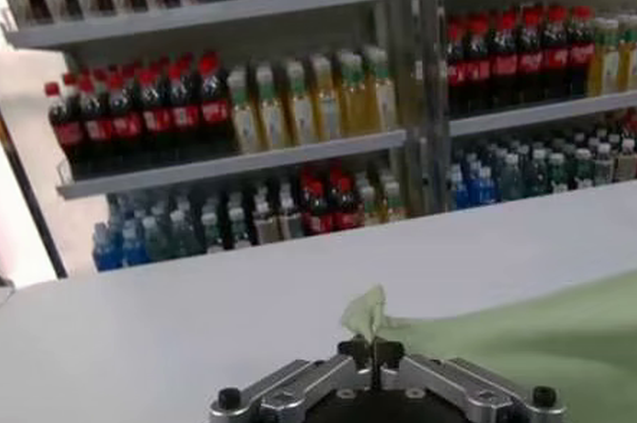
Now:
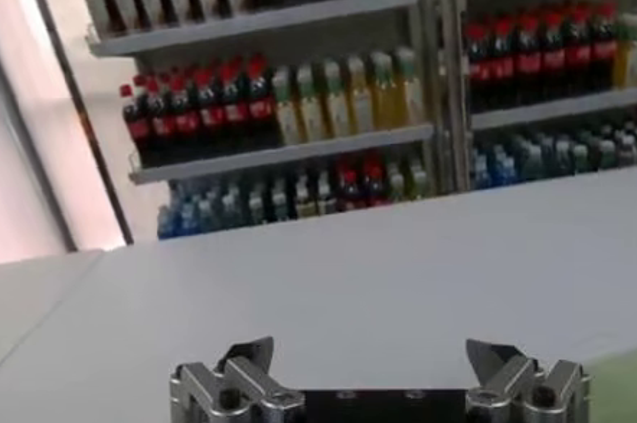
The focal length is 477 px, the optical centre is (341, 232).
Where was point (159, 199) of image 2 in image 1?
[94, 216]
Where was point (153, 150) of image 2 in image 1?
[86, 158]
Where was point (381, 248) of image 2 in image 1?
[392, 283]
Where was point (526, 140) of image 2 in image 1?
[501, 148]
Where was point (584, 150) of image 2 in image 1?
[561, 158]
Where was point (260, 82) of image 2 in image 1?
[213, 82]
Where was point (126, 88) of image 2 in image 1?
[52, 86]
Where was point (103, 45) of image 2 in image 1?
[22, 34]
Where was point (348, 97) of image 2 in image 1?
[313, 99]
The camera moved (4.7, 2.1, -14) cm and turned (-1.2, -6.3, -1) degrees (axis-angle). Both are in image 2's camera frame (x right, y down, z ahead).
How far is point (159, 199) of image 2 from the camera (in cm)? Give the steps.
Match in image 1: (94, 216)
Lens distortion: small
Without the rotation = (94, 216) rotated by (1.2, 6.3, 1) degrees = (157, 203)
Disparity in y = 203 − 199 = 4 px, too small to triangulate
Depth by eye ≈ 188.9 cm
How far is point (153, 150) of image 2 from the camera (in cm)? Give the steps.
Match in image 1: (86, 158)
Lens distortion: small
Without the rotation = (86, 158) rotated by (1.2, 6.3, 1) degrees = (151, 148)
Disparity in x = 151 − 153 = -2 px, too small to triangulate
Depth by eye ≈ 136.5 cm
